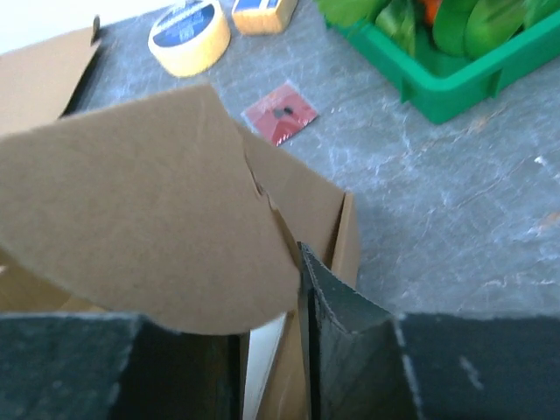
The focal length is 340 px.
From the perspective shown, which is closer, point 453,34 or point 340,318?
point 340,318

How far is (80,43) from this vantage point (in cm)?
59.7

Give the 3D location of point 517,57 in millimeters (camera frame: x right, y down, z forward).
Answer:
(179, -114, 253)

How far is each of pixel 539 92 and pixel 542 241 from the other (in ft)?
0.452

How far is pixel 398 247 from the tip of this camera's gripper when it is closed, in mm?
158

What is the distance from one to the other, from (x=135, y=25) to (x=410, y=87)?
0.494 meters

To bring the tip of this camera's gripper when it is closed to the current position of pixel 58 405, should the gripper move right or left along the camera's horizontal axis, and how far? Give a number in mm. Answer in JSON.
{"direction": "left", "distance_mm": 16}

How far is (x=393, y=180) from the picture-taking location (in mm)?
299

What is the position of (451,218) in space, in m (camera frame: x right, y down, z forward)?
(0.137, 0.006, 0.270)

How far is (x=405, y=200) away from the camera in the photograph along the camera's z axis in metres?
0.288

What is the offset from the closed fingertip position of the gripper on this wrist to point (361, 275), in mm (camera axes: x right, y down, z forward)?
(69, 33, 123)

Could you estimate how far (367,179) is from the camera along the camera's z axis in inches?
12.12

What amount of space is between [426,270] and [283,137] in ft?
0.626

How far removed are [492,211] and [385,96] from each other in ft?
0.496

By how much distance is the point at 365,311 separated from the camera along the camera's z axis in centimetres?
7.9

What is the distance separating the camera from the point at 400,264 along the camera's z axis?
26.7 cm

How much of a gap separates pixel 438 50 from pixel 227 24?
27.3 cm

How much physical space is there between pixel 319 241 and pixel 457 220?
0.145 metres

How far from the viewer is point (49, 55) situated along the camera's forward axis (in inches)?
24.51

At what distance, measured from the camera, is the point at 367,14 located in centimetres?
29.0

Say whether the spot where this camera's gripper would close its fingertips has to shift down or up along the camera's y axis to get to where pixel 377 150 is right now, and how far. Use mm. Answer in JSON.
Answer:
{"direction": "up", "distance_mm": 74}

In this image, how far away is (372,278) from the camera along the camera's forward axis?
0.882 ft

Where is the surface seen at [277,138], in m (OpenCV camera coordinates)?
(-0.001, -0.076, 0.361)

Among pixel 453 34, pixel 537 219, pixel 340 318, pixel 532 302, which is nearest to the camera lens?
pixel 340 318

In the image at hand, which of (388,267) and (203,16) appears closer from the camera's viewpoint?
(388,267)

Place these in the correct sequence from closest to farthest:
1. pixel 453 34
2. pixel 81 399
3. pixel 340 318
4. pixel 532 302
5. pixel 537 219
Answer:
pixel 81 399 → pixel 340 318 → pixel 532 302 → pixel 537 219 → pixel 453 34

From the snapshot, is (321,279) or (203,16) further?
(203,16)
